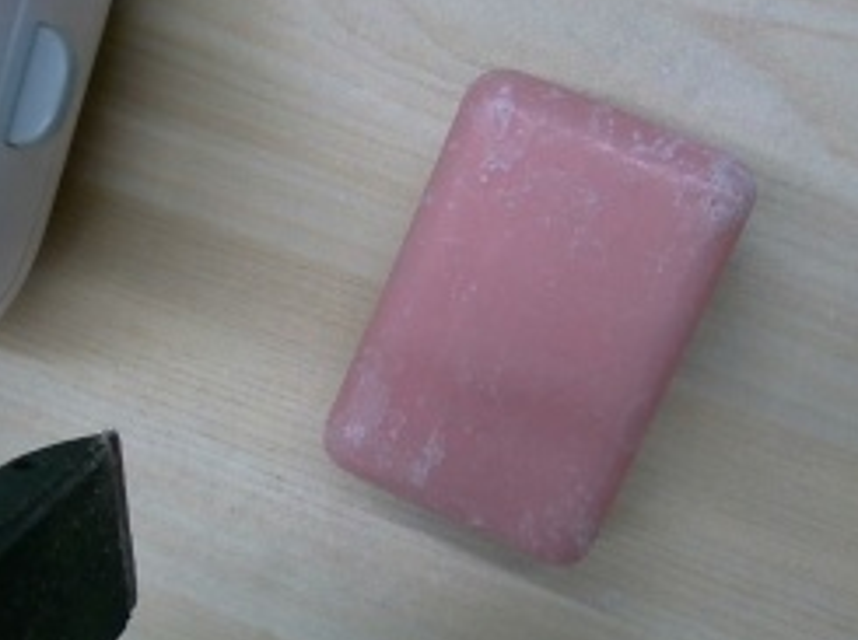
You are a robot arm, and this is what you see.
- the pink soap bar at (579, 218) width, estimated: 5.0 cm
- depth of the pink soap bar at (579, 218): 12.7 cm
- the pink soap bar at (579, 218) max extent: 7.4 cm
